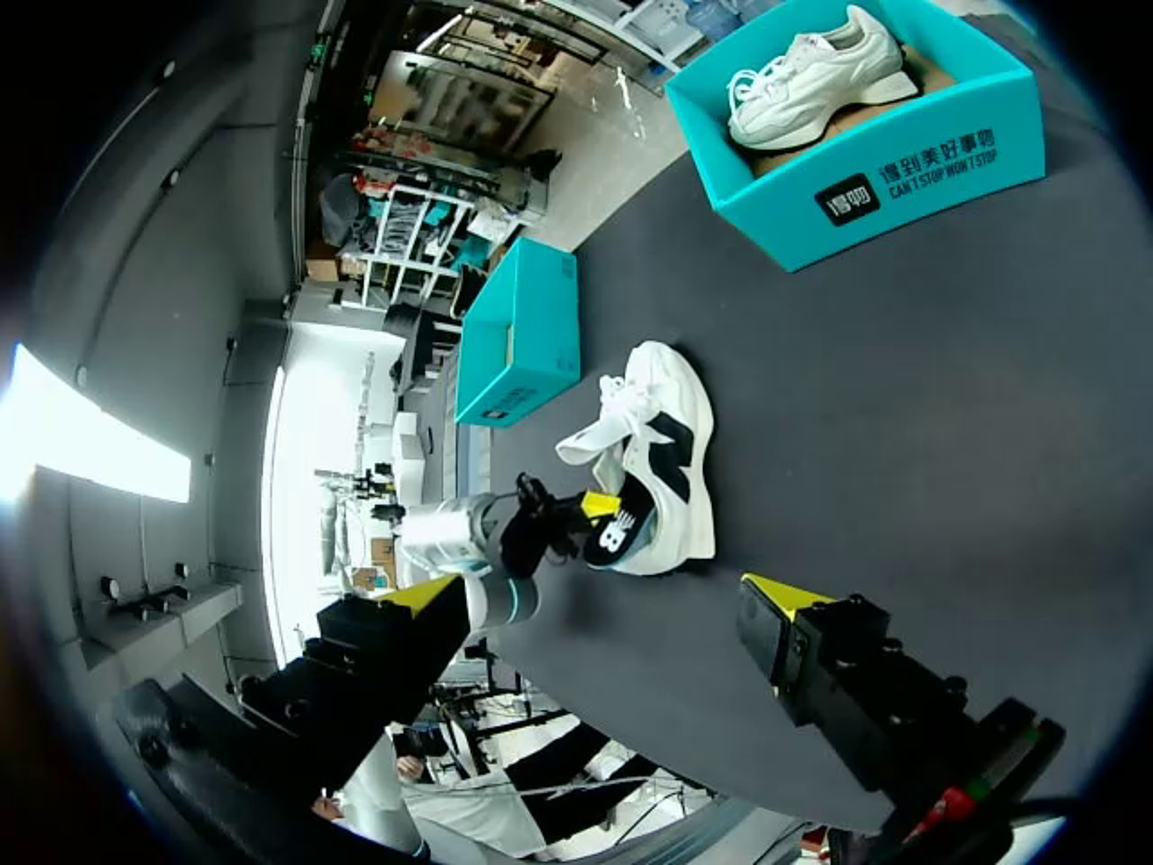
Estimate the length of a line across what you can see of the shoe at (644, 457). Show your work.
True span ≈ 16.2 cm
Opposite edges: (561, 459), (703, 457)
Apparent span = √((703 − 561)² + (459 − 457)²) = 142 px
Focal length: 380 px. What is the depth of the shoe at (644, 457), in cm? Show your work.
Distance = focal length × true span ÷ apparent span = 380 × 16.2 ÷ 142 = 43.4 cm
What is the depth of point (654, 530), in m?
0.403
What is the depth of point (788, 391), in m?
0.362
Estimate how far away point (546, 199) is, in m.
2.864
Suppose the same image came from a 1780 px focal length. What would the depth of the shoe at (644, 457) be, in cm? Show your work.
Distance = focal length × true span ÷ apparent span = 1780 × 16.2 ÷ 142 = 203.1 cm
